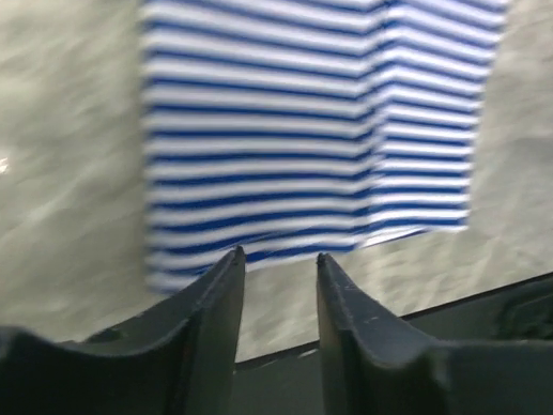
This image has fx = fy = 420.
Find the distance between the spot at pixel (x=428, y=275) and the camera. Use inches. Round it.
11 inches
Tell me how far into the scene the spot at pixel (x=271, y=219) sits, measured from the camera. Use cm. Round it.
21 centimetres
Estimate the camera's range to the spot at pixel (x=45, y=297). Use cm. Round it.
17 centimetres
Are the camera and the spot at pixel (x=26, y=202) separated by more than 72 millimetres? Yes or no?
yes
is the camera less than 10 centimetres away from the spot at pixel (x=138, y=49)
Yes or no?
no
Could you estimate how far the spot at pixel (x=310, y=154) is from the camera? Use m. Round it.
0.21 metres
